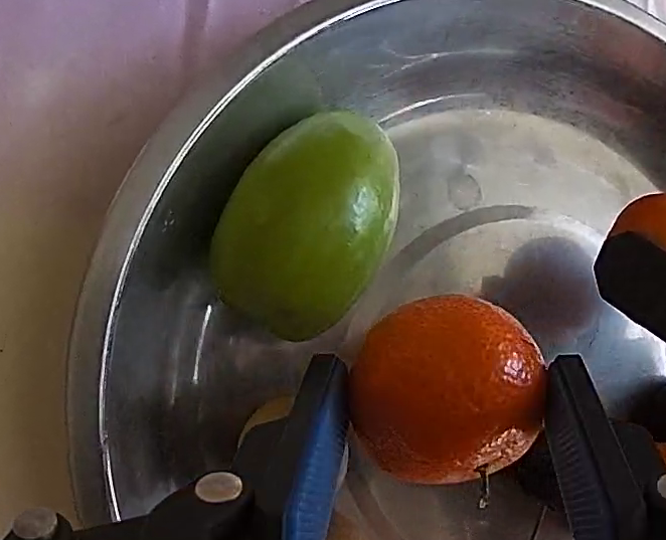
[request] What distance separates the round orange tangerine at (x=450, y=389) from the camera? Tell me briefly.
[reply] Approximately 109 millimeters.
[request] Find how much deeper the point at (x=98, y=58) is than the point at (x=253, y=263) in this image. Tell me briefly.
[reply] 21 millimeters more distance.
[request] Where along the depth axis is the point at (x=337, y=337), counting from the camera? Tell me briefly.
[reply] Looks like 156 millimeters.
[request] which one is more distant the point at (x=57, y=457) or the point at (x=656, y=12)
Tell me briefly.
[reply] The point at (x=656, y=12).
